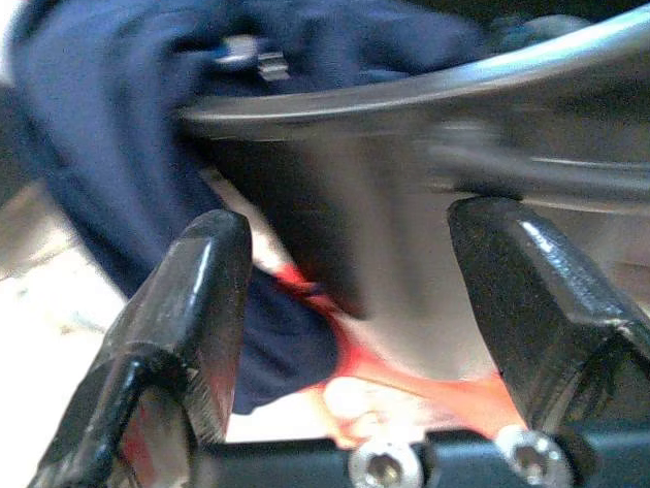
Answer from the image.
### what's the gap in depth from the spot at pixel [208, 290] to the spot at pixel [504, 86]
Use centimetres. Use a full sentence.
The distance from the camera to the spot at pixel [504, 86] minus the distance to the spot at pixel [208, 290] comes out to 2.2cm.

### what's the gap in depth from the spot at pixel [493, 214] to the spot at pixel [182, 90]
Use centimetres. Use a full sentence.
The distance from the camera to the spot at pixel [182, 90] minus the distance to the spot at pixel [493, 214] comes out to 5.1cm.

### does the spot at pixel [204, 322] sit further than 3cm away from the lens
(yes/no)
Yes

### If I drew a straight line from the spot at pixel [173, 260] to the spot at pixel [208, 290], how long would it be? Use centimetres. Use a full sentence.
Measured in 3D, the distance from the spot at pixel [173, 260] to the spot at pixel [208, 290] is 0.9cm.

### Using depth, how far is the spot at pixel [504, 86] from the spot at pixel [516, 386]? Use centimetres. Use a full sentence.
The segment joining the spot at pixel [504, 86] and the spot at pixel [516, 386] has a length of 6.0cm.

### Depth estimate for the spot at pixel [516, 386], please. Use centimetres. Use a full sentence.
The z-distance from the camera to the spot at pixel [516, 386] is 7.4cm.

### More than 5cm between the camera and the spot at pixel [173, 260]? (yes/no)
Yes

